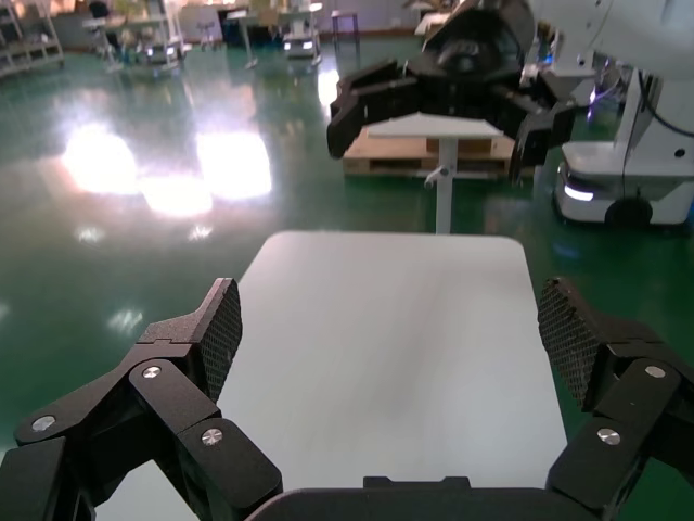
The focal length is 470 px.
Does the point at (692, 122) sit beyond the 2 m mark from the camera?
1. Yes
2. No
Answer: 2.
Say whether the point at (59, 488) is located less than 0.2 m from the camera that shot this.
1. No
2. Yes
Answer: 2.
What's the depth to the point at (473, 332)?
1. 0.22 m
2. 1.41 m
3. 0.40 m
4. 0.75 m
Answer: 4.
Check whether the distance from the camera to the point at (496, 205) exceeds 3 m.
1. Yes
2. No
Answer: 2.
distance from camera to the point at (189, 291)?
1. 1.76 m
2. 7.33 m
3. 4.56 m
4. 2.84 m
Answer: 1.
At what distance from the camera does the point at (185, 259) appear?
1. 1.92 m
2. 0.95 m
3. 3.91 m
Answer: 1.
Checking: how far is the point at (585, 227) from my camera right now?
1. 2.73 m
2. 1.81 m
Answer: 2.
Using depth, how far is the point at (59, 488) from the point at (185, 259)?
1. 4.13 m
2. 1.94 m
Answer: 2.
